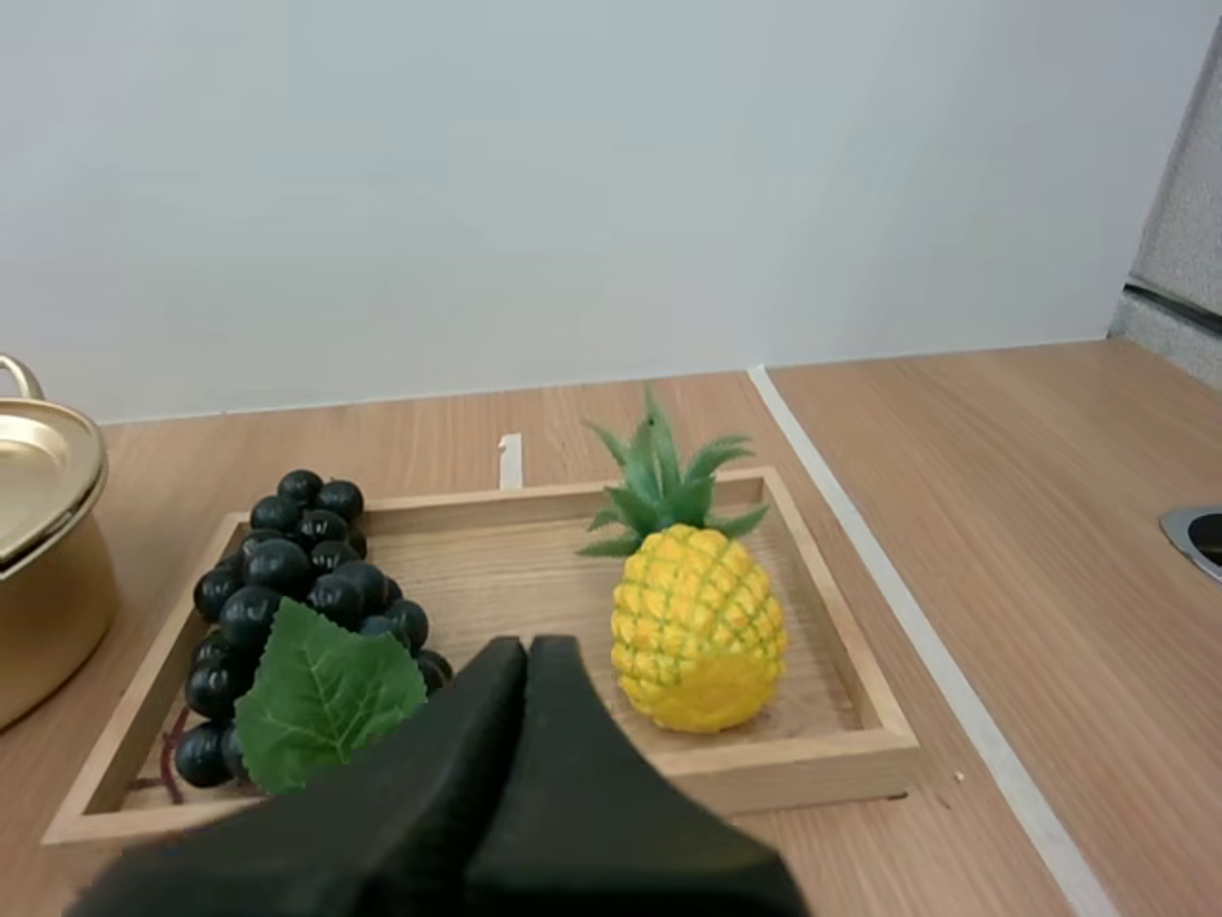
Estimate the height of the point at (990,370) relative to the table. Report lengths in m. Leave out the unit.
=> 0.000
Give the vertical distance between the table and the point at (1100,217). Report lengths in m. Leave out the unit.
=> 0.087
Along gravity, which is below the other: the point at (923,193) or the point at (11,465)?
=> point at (11,465)
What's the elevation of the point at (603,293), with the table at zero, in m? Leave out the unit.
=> 0.061
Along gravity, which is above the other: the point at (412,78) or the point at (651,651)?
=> point at (412,78)
